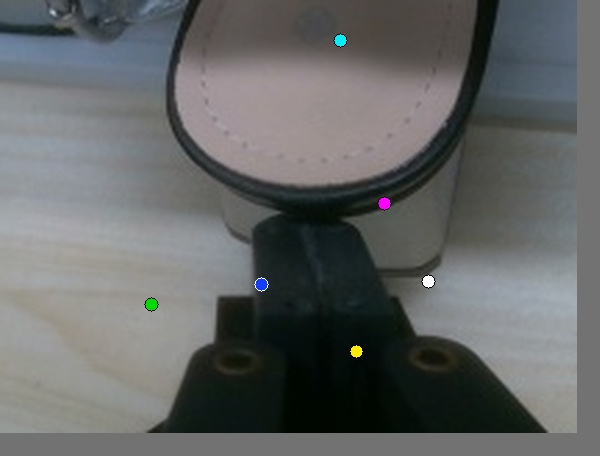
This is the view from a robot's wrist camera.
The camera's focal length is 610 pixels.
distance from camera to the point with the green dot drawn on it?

About 165 millimeters.

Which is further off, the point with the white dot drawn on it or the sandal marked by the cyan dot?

The point with the white dot drawn on it.

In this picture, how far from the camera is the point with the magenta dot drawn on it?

About 92 millimeters.

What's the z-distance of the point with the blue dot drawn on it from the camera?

About 84 millimeters.

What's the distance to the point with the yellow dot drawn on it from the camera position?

About 78 millimeters.

